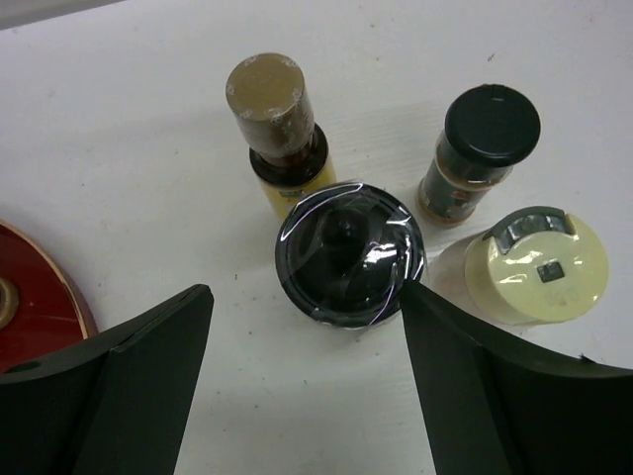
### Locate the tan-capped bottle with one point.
[277, 119]

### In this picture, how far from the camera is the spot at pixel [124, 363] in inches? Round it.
Approx. 3 in.

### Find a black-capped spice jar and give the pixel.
[480, 148]

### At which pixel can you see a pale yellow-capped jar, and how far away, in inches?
[534, 262], 6 in

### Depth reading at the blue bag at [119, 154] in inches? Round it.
Not found.

